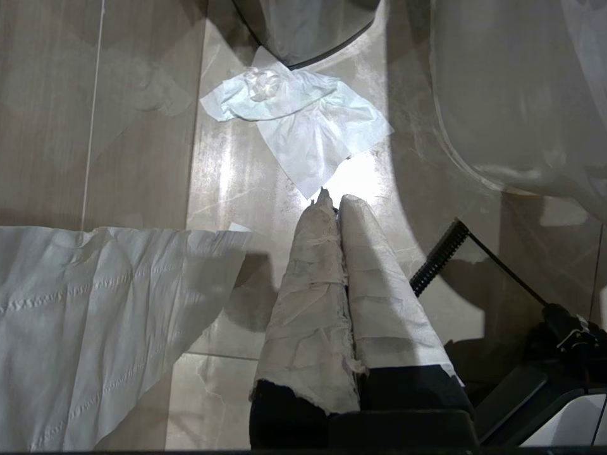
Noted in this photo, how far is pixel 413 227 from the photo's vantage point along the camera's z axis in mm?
597

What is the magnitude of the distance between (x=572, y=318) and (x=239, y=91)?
0.526m

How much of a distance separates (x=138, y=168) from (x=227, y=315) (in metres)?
0.277

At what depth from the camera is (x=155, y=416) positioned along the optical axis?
56.2cm

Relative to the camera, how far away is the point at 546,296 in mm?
604

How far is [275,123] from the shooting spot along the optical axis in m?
0.615

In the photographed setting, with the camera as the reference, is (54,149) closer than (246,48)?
Yes

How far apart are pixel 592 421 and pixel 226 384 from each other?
0.450 m

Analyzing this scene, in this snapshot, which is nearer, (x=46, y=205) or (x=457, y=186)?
(x=46, y=205)

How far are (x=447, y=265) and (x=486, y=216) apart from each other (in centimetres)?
8.9

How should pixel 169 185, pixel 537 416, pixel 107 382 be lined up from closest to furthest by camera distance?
pixel 107 382, pixel 537 416, pixel 169 185

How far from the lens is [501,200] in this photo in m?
0.600

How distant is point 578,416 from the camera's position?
366 millimetres

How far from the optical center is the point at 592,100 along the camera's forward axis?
10.47 inches

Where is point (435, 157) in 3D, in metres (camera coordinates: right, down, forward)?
(0.194, -0.104, 0.613)

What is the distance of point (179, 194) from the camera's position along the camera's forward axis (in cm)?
58.4

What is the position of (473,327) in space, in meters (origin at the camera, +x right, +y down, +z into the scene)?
(0.248, 0.146, 0.603)
